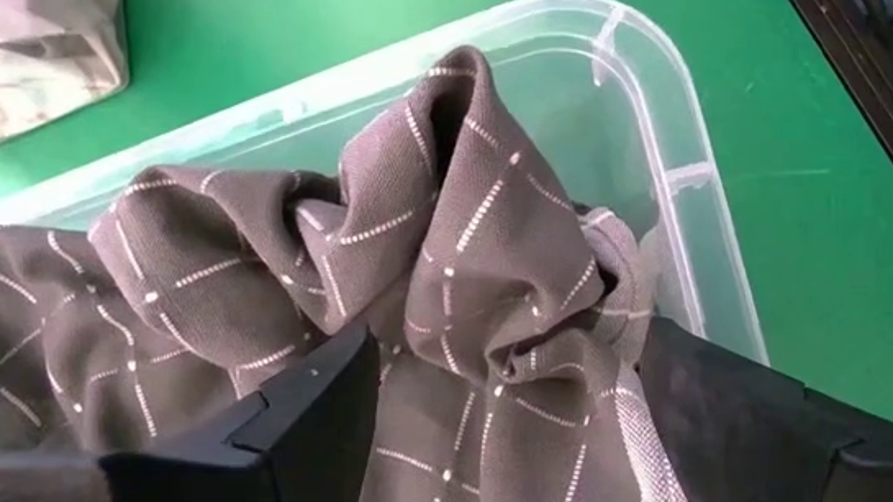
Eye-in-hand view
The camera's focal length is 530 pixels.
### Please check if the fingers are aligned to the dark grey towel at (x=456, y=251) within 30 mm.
yes

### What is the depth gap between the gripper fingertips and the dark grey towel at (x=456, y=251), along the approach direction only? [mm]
25 mm

